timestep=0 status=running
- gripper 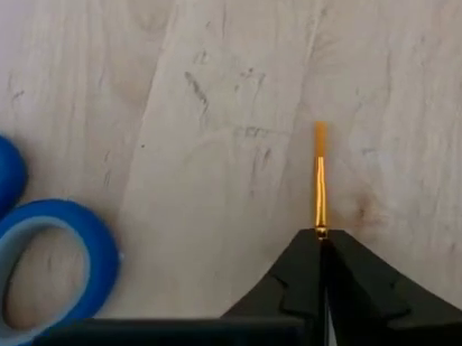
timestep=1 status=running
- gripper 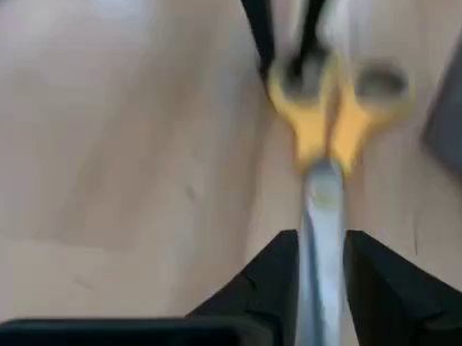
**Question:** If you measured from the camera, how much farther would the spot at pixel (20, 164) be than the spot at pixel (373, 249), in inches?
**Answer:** 3.7

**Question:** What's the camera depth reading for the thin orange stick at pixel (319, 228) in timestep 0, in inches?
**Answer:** 3.4

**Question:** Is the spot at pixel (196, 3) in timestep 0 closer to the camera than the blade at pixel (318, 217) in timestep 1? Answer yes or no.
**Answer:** Yes

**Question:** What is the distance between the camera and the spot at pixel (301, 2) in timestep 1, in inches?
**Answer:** 10.9

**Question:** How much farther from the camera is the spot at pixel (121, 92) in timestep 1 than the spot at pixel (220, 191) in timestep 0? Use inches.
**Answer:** 4.8

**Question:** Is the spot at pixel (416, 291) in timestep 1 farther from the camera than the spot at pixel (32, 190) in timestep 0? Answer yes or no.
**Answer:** No

